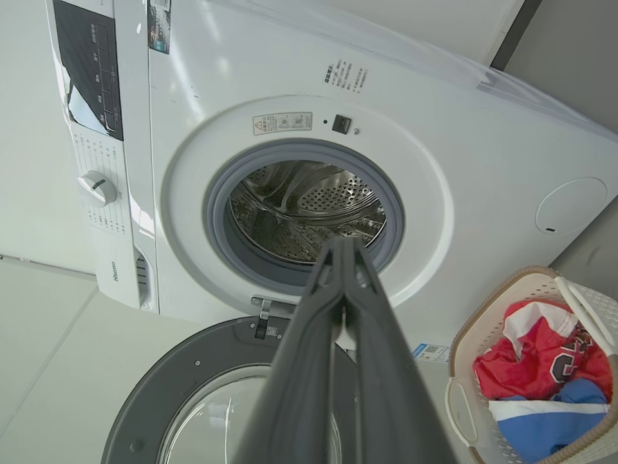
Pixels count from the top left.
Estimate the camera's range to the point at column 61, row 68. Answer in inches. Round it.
16 in
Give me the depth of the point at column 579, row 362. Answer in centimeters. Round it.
44 cm
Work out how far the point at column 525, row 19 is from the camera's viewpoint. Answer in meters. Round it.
0.77 m
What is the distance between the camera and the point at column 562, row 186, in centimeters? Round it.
44 cm
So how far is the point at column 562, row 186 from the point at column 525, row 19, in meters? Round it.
0.63 m
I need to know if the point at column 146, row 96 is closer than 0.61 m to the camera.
Yes
